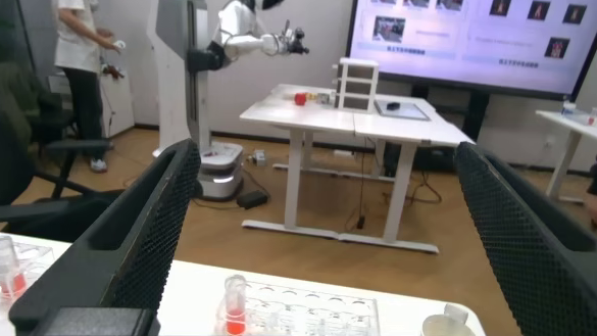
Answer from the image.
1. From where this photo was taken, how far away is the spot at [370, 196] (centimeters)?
Approximately 254.5 centimeters.
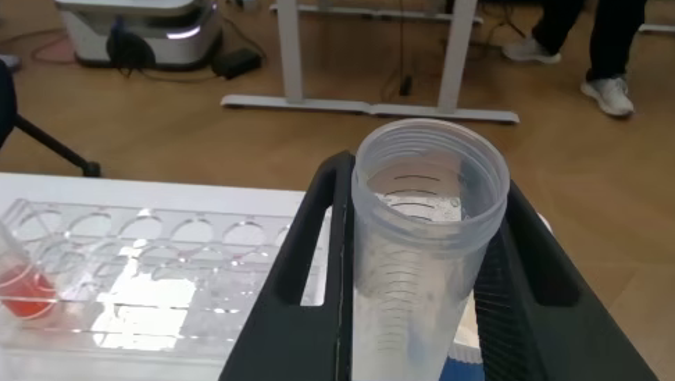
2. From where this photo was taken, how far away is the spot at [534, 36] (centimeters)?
Approximately 208.4 centimeters.
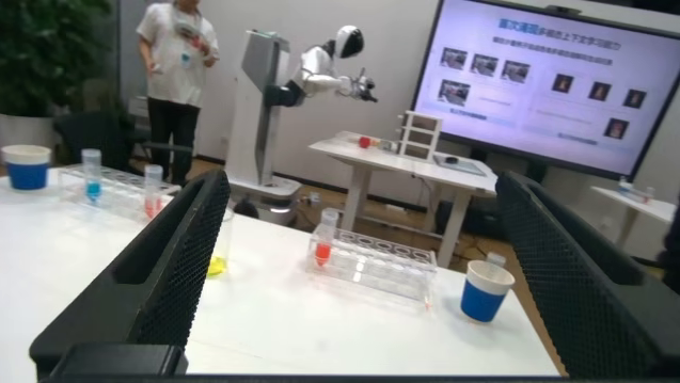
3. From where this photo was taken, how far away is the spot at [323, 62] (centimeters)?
Approximately 213.8 centimeters.
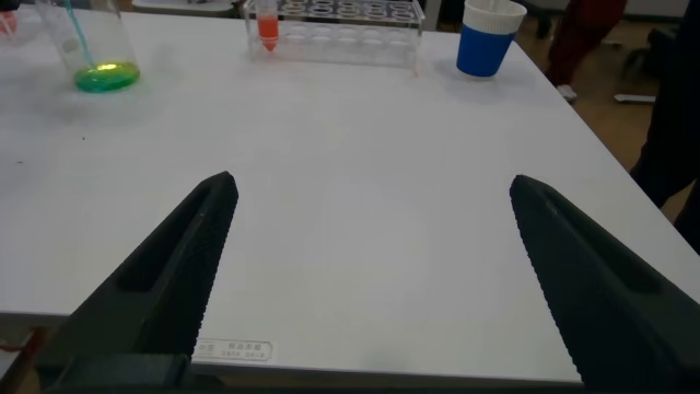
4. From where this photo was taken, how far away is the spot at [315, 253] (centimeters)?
Approximately 27.2 centimeters.
